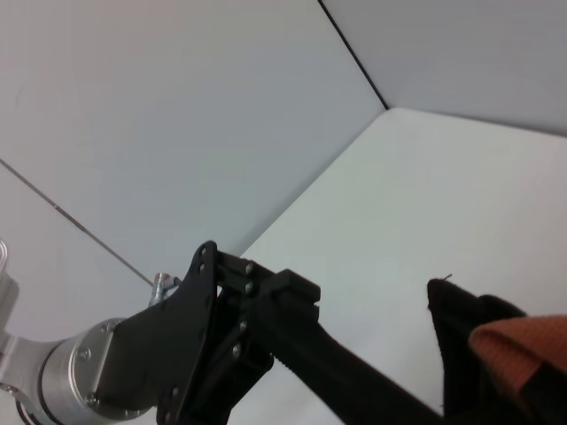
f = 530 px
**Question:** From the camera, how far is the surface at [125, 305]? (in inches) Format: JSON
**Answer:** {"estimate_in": 27.5}

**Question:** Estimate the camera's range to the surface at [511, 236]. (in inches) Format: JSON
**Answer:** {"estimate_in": 18.7}

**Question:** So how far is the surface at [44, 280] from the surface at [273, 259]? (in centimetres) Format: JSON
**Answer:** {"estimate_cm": 27.3}

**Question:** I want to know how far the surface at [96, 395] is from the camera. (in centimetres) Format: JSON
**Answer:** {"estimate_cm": 27.8}

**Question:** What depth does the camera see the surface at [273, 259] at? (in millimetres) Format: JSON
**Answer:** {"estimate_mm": 670}

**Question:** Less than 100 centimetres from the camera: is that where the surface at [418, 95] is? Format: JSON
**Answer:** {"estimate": true}

